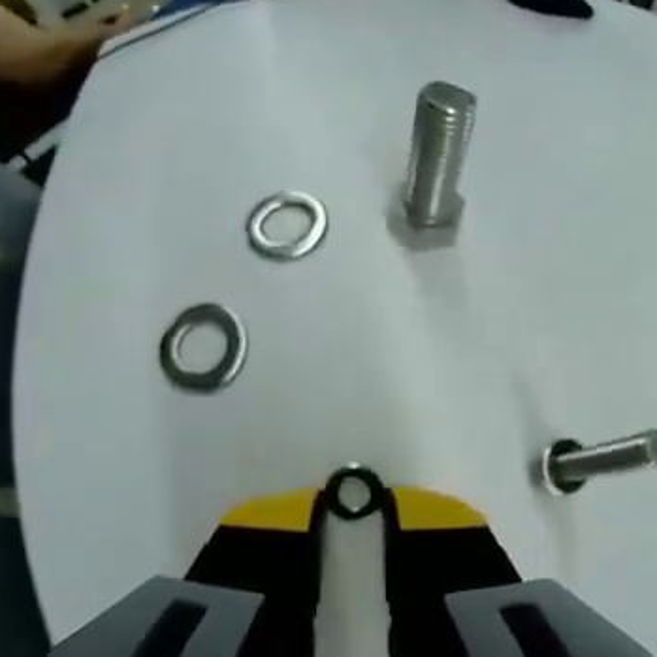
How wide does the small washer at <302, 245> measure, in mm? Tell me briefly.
The physical width of the small washer at <302, 245> comes out to 35 millimeters.
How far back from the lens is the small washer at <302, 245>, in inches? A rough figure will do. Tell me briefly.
The estimated depth of the small washer at <302, 245> from the camera is 6 inches.
